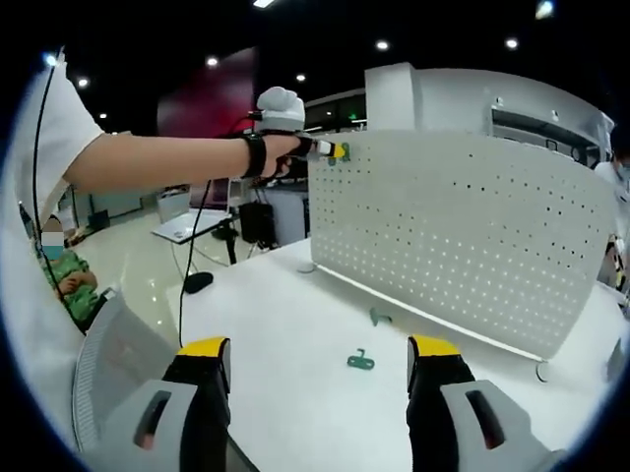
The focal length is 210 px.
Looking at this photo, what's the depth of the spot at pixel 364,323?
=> 39.3 centimeters
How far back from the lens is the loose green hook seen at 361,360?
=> 28.9 centimeters
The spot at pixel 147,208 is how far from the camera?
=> 425.8 centimeters
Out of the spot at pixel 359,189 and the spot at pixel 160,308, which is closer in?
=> the spot at pixel 359,189
